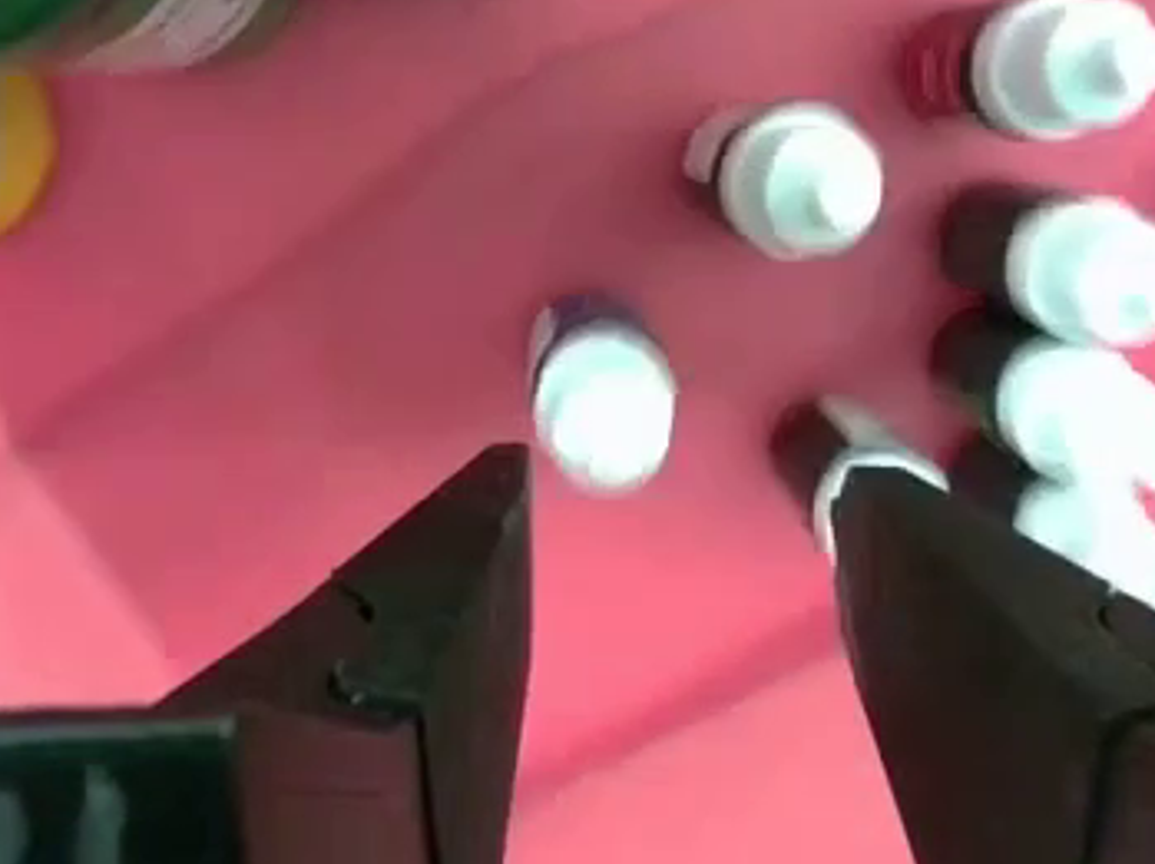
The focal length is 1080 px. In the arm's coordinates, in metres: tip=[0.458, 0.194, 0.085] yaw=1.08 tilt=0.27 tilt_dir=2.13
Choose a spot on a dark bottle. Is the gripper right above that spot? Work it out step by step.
Dark bottle: pixel (603, 395)
Going straight down, the gripper lands at: (667, 458)
Error right in the image ≈ -0.007 m
Error up in the image ≈ 0.007 m
Image right, in the arm's axes = (cos(yaw), sin(yaw)) = (cos(1.08), sin(1.08)) = (0.471, 0.882)
Image up, in the arm's axes = (-sin(yaw), cos(yaw)) = (-0.882, 0.471)
Move = error right * image right + error up * image up = -0.007 * (0.471, 0.882) + 0.007 * (-0.882, 0.471) = (-0.009, -0.003) m
Goal = tip + move = (0.458, 0.194) + (-0.009, -0.003) = (0.449, 0.191) m
Length of the move = sqrt((-0.009)^2 + (-0.003)^2) = 0.009 m
Lined up (within 0.02 m)? 0.009 < 0.02, so yes
